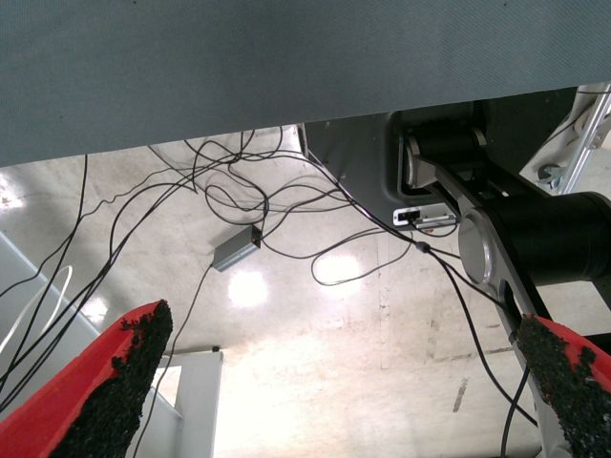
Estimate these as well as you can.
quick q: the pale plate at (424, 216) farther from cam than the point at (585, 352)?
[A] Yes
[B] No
A

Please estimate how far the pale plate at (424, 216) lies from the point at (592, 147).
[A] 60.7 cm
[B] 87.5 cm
A

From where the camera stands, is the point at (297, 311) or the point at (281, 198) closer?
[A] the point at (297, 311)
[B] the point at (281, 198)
B

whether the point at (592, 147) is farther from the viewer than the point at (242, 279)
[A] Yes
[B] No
B

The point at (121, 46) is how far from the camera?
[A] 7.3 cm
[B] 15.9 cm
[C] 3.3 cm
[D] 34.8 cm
B

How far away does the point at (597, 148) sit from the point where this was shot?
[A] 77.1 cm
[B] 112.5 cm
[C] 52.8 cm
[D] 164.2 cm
B

